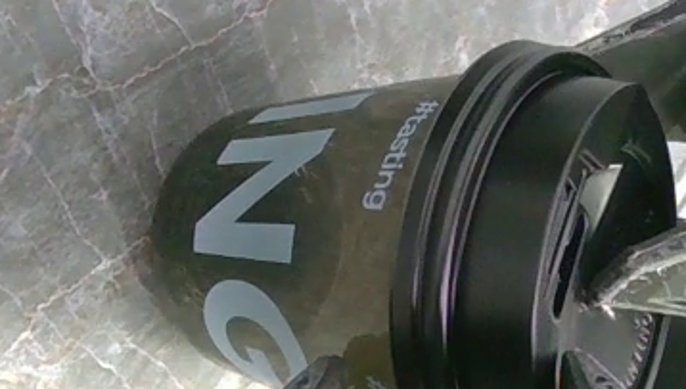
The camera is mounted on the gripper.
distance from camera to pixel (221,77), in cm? 21.5 centimeters.
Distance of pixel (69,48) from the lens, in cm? 18.4 centimeters.
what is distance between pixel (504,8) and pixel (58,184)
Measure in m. 0.192 meters.
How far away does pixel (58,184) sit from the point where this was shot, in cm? 18.3 centimeters.
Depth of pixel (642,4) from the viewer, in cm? 42.4 centimeters.
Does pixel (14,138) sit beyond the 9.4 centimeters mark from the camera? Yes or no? Yes.
